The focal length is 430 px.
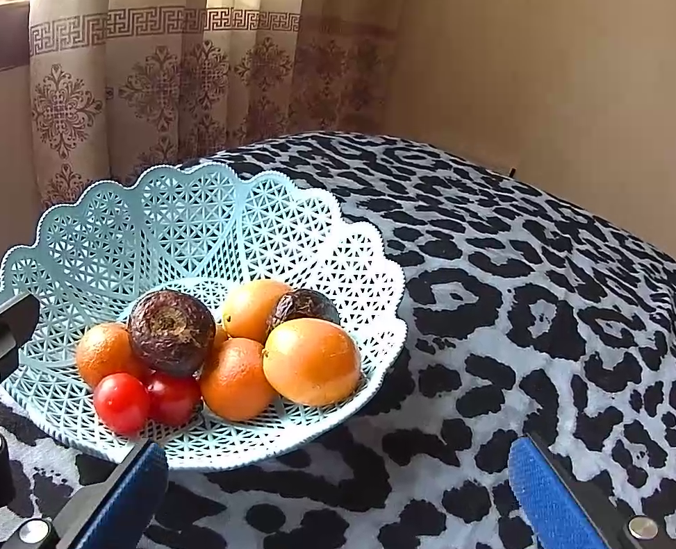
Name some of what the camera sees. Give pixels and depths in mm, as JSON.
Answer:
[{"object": "big orange", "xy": [312, 361], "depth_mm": 170}, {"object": "dark wrinkly round fruit", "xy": [172, 332], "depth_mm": 179}, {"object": "pale blue lacy plastic basket", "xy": [203, 228], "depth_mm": 287}]

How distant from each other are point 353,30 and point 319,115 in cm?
32.9

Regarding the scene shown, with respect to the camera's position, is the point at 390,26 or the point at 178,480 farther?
the point at 390,26

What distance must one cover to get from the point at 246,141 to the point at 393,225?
81.1 centimetres

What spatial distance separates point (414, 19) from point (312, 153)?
1376 millimetres

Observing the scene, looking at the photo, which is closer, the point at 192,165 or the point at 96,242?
the point at 96,242

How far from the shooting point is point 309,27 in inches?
42.59

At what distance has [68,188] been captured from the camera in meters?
0.577

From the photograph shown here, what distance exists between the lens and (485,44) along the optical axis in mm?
1399

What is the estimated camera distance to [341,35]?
4.066 ft

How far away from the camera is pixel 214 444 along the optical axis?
17.4 cm

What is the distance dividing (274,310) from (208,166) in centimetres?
13.5

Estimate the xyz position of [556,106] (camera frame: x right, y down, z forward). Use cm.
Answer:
(81.5, -65.4, 138.0)

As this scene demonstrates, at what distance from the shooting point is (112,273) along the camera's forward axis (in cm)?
25.0

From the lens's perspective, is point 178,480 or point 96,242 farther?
point 96,242

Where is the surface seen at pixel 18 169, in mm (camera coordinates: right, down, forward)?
(-528, -190, 552)

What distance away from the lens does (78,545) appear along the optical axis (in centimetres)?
5.7

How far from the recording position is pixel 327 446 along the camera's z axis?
0.194 meters
